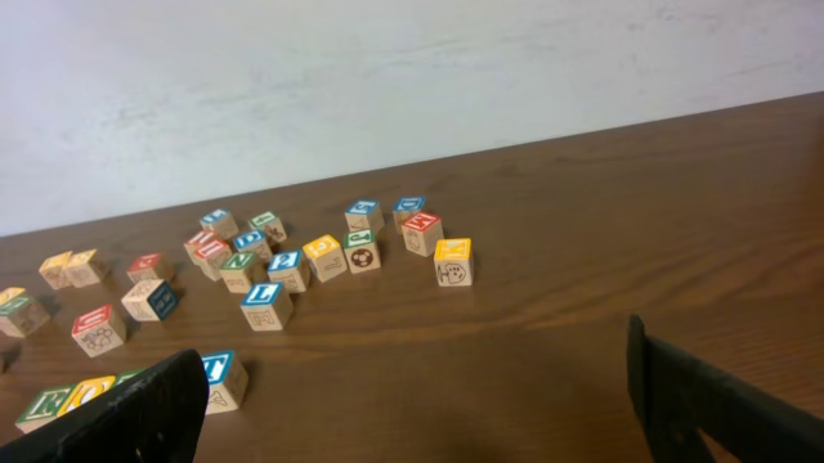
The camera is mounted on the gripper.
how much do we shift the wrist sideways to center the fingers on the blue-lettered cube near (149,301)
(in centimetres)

24.8 centimetres to the left

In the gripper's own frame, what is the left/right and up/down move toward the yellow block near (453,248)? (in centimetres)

3.8 centimetres to the right, 9.5 centimetres down

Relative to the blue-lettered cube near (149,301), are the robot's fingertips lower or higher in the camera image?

lower

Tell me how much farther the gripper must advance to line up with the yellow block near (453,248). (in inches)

10.0 inches

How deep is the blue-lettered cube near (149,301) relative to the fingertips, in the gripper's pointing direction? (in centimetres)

25.7 centimetres

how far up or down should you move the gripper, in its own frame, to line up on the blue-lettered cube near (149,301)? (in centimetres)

15.5 centimetres down

